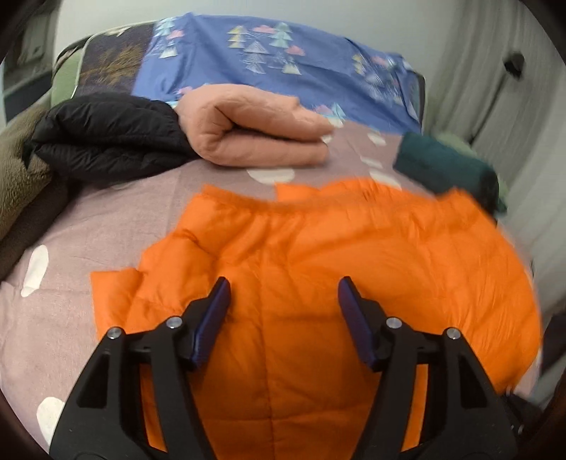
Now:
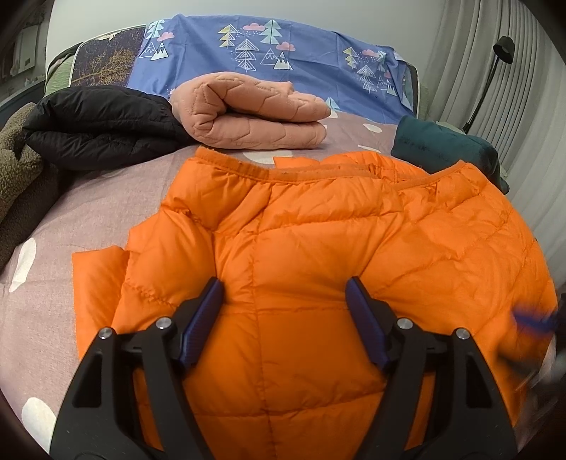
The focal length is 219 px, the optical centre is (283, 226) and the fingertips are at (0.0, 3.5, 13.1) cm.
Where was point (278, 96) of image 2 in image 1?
[284, 117]
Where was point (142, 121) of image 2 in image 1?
[150, 136]
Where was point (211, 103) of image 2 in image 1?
[217, 124]
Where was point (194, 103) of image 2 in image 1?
[200, 123]
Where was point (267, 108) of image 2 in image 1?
[272, 127]
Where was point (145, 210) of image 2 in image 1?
[155, 228]
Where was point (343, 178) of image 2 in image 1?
[338, 210]
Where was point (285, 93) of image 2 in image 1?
[291, 112]
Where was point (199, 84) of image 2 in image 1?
[207, 103]
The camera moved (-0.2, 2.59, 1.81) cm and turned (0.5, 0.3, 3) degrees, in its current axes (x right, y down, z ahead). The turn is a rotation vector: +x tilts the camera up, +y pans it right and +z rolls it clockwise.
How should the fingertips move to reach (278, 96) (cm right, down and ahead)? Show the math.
In image 1: (284, 117)
Lens distortion: too large to triangulate
Depth by eye ~ 25.1 cm
Right of the camera ~ -0.6 cm
Down from the camera ~ -17.1 cm
Offset = (right, down, depth) - fingertips = (-0.6, -17.1, 25.1) - (0.0, 3.5, 13.1) = (-0.6, -20.6, 12.0) cm
Between the fingers? no
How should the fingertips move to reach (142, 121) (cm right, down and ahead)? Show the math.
In image 1: (150, 136)
Lens distortion: too large to triangulate
Depth by eye ~ 19.9 cm
Right of the camera ~ -16.9 cm
Down from the camera ~ -12.6 cm
Offset = (right, down, depth) - fingertips = (-16.9, -12.6, 19.9) - (0.0, 3.5, 13.1) = (-16.9, -16.1, 6.8) cm
Between the fingers? no
